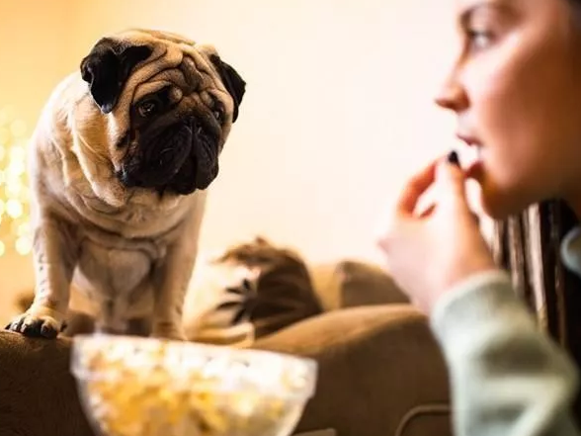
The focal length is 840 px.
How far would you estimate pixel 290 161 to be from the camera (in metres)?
2.15

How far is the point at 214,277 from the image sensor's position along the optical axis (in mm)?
1721

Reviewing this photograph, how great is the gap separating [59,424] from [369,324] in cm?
57

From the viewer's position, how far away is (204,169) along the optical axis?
974 millimetres

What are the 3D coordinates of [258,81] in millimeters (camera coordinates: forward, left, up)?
(2007, 77, 325)

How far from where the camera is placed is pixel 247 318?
1590mm

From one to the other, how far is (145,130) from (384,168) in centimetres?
110

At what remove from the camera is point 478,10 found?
0.68 metres

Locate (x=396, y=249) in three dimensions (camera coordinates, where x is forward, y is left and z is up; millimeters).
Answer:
(694, -87, -26)

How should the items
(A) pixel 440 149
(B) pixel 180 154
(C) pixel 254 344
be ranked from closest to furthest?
(B) pixel 180 154 → (C) pixel 254 344 → (A) pixel 440 149

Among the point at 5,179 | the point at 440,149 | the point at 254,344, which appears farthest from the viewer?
the point at 5,179

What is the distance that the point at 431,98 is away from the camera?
6.11 ft

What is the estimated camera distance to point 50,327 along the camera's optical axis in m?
1.00

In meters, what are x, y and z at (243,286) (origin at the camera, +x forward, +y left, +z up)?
(1.64, 0.09, -0.13)

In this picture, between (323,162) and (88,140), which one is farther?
(323,162)

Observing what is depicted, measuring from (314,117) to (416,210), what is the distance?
1388 mm

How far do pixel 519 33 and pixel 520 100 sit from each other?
0.17 ft

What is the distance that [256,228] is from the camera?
2.23 m

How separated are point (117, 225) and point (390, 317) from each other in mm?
571

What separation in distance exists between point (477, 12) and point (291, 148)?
1.47 meters

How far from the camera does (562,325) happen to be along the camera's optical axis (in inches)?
35.1

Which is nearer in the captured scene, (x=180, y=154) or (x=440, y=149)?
(x=180, y=154)

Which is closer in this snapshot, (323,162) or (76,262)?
(76,262)
